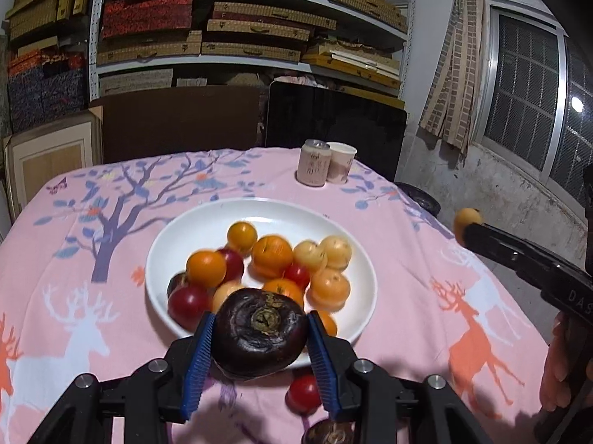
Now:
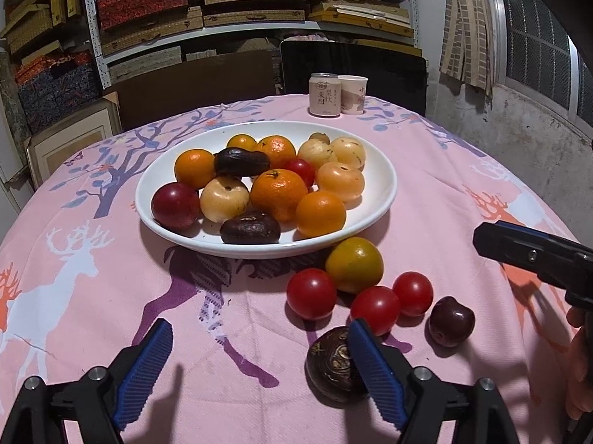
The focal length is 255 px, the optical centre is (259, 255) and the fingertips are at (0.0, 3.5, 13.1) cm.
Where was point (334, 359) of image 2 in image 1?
[326, 442]
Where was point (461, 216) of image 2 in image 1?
[424, 314]
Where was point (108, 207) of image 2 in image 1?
[106, 270]
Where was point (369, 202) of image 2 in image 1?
[354, 309]
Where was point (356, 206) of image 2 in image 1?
[341, 308]
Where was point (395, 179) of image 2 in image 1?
[376, 290]
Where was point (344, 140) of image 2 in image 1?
[336, 241]
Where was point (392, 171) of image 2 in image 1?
[374, 280]
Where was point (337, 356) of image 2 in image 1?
[328, 440]
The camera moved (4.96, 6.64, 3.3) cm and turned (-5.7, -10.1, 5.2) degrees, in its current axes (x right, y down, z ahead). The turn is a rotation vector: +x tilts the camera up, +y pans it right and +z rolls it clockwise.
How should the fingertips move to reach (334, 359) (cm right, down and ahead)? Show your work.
Same point in image 1: (326, 442)
Lens distortion: too large to triangulate
Depth ≈ 11.4 cm
Right of the camera ≈ 3.7 cm
Down from the camera ≈ 5.1 cm
From the fingertips = (right, down, depth) - fingertips = (3.7, 5.1, 11.4) - (0.0, 3.5, 13.1) = (3.7, 1.6, -1.7) cm
If I closed now, would that point be between the fingertips? maybe
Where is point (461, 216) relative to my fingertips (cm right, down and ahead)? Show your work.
Same point in image 1: (424, 314)
Lens distortion: too large to triangulate
Depth ≈ 19.6 cm
Right of the camera ≈ 20.5 cm
Down from the camera ≈ -4.0 cm
From the fingertips = (right, down, depth) - fingertips = (20.5, -4.0, 19.6) - (0.0, 3.5, 13.1) = (20.5, -7.5, 6.5) cm
If I closed now, would that point be between the fingertips? no
